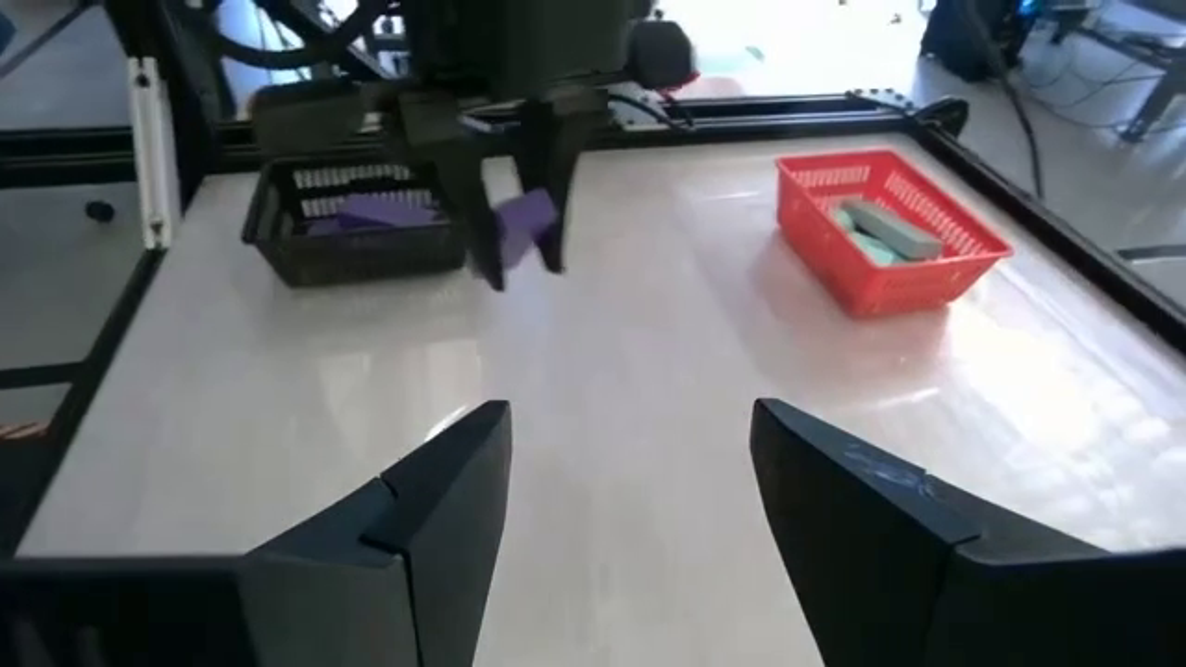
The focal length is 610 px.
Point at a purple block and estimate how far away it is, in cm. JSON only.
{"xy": [525, 213], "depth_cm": 25.4}
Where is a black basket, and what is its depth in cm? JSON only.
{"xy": [306, 186], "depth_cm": 48.4}
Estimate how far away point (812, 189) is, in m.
0.508
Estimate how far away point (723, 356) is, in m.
0.402
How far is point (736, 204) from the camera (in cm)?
54.1
